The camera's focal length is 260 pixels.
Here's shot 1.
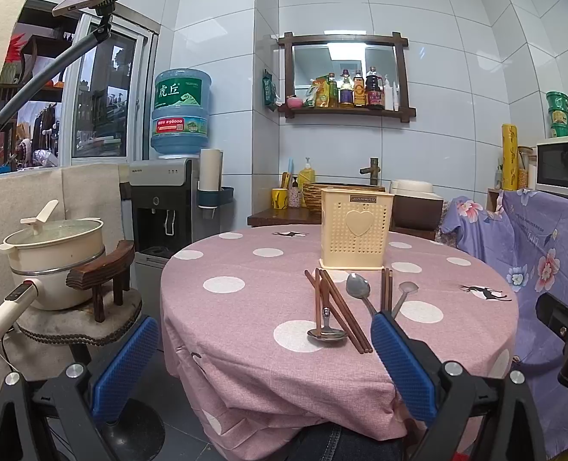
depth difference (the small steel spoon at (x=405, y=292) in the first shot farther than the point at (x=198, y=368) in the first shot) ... 0.11 m
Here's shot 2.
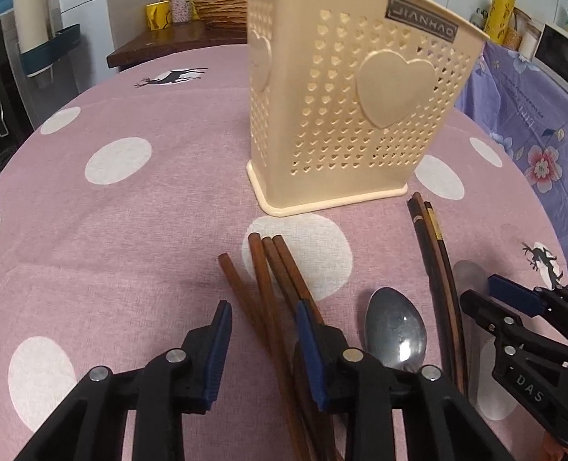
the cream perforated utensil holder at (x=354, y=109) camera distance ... 0.12 m
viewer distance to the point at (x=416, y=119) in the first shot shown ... 1.24 m
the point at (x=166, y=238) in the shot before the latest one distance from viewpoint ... 1.03 m
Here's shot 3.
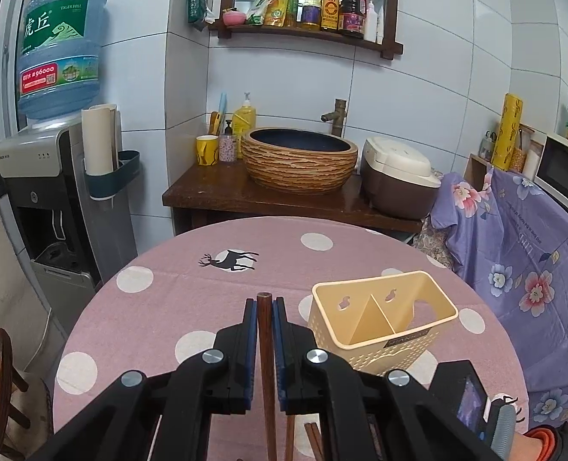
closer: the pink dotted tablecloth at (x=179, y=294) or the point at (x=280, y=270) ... The pink dotted tablecloth at (x=179, y=294)
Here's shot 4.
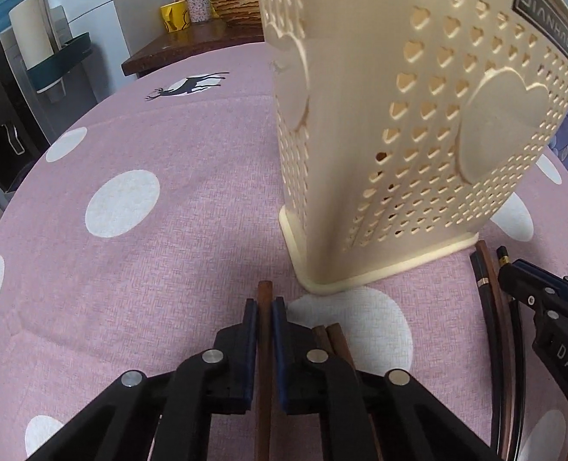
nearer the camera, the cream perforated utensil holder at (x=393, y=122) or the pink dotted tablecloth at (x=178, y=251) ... The cream perforated utensil holder
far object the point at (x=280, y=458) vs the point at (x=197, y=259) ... The point at (x=197, y=259)
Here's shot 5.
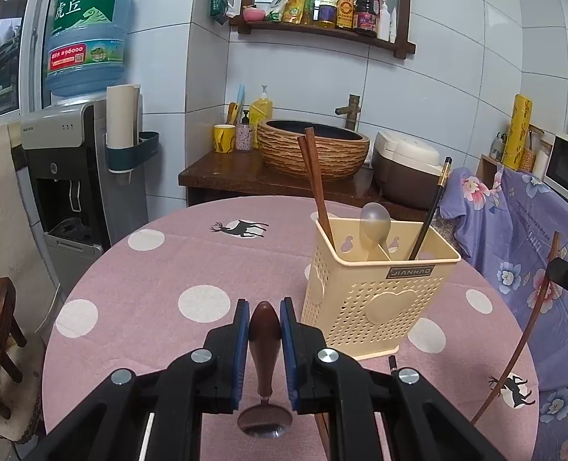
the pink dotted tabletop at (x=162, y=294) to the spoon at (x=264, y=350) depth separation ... 0.21 m
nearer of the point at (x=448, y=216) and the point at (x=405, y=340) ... The point at (x=405, y=340)
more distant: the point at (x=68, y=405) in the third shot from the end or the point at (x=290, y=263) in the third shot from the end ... The point at (x=290, y=263) in the third shot from the end
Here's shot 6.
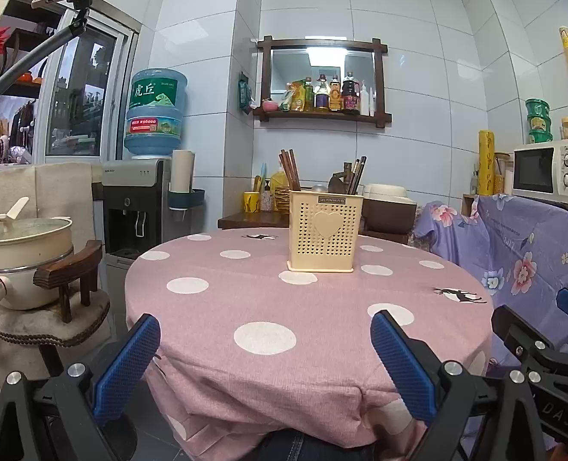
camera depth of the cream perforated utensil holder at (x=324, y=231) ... 0.49 m
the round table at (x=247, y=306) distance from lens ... 0.35 m
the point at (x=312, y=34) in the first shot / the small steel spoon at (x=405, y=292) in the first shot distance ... 1.58 m
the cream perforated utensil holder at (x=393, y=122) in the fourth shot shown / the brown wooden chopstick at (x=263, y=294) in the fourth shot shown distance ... 0.10 m
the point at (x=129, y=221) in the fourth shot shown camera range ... 0.16 m
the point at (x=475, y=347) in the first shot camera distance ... 0.24 m
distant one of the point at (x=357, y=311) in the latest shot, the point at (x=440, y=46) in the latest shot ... The point at (x=440, y=46) in the latest shot
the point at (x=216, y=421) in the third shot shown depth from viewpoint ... 0.23 m
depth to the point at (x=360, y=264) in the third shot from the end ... 0.12 m
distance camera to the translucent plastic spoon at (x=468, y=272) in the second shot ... 0.17 m
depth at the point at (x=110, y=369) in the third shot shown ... 0.25 m
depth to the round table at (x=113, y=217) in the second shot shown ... 0.16 m
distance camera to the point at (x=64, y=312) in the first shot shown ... 0.41 m
